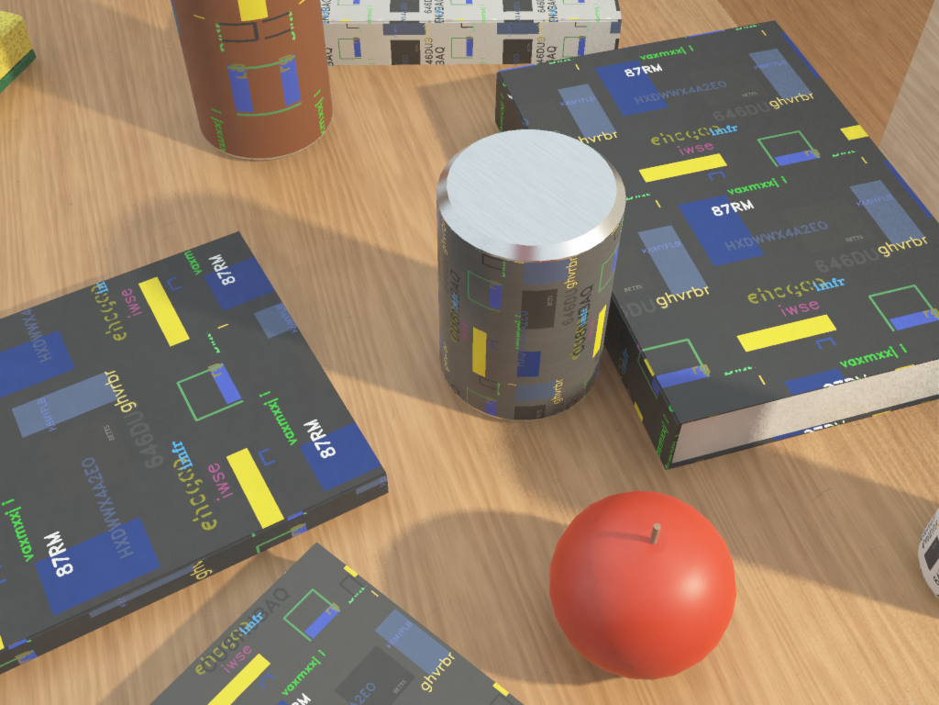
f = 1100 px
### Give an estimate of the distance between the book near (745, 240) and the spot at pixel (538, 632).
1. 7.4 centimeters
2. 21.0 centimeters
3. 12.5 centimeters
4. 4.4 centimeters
2.

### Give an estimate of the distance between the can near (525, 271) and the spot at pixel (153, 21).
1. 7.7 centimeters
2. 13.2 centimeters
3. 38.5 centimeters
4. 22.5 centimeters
3.

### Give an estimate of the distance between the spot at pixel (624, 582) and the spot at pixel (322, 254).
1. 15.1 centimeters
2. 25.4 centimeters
2.

